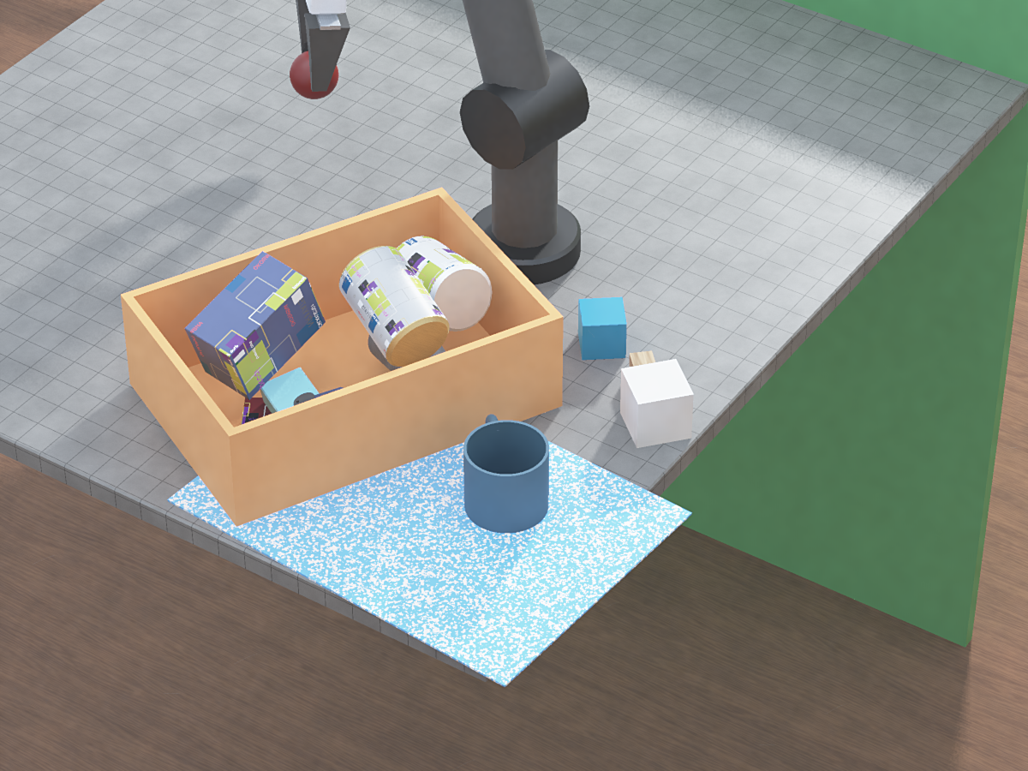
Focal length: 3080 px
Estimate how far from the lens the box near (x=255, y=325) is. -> 3.13 metres
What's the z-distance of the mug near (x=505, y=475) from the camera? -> 3.05 metres
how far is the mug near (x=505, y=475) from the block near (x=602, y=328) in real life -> 0.30 metres
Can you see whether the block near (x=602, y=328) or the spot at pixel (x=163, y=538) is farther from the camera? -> the spot at pixel (x=163, y=538)
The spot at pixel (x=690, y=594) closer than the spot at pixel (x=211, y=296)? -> nope
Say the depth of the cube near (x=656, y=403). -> 3.17 metres
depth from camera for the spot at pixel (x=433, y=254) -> 3.24 metres
